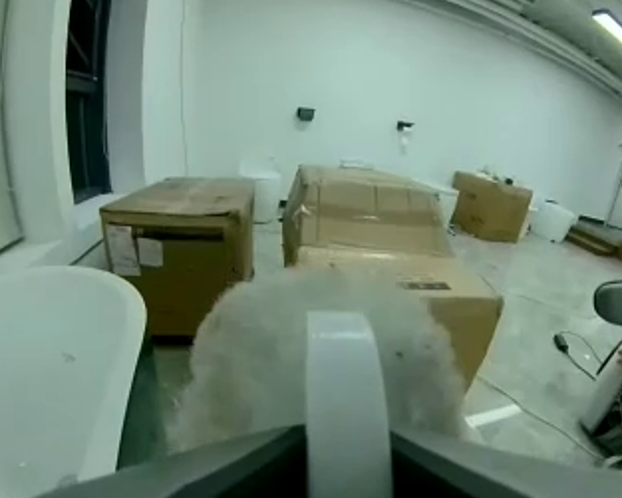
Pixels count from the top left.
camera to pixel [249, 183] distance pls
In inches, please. Around 58 inches.
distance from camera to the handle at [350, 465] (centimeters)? Around 7 centimeters.
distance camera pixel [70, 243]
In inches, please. Around 38 inches.
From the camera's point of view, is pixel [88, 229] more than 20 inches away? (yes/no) Yes.
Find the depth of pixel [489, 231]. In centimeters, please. Around 291 centimeters.
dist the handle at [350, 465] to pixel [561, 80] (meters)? Around 5.07 meters.
